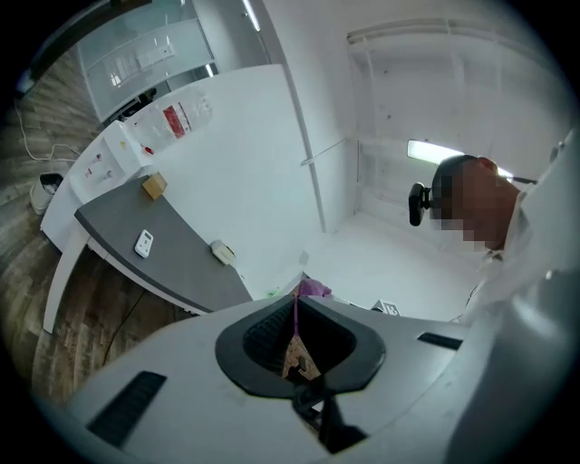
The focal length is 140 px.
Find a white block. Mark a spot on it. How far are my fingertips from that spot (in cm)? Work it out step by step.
Where the fingertips would meet: at (301, 293), depth ≈ 11.0 cm
White block: at (223, 253), depth ≈ 108.3 cm
Ahead = object depth − fingertip depth = 108.3 − 11.0 = 97.3 cm
Right of the fingertips ≈ -59.2 cm
Down from the fingertips ≈ 14.2 cm
Distance = √(ahead² + right² + down²) = √(97.3² + (-59.2)² + 14.2²) = 114.8 cm
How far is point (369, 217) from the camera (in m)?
2.499
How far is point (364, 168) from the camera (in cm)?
206.9
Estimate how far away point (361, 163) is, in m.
2.007
